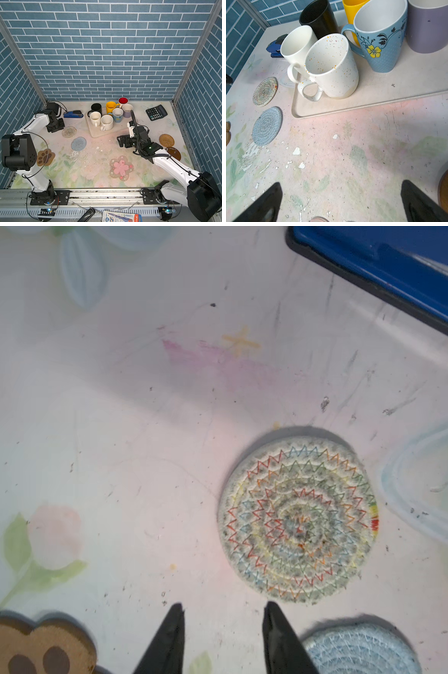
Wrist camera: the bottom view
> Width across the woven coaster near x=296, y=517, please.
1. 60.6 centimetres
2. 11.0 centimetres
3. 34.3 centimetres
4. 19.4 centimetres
2. 11.0 centimetres
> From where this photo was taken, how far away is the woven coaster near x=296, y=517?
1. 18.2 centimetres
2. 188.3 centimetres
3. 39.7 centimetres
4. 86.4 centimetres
1. 18.2 centimetres
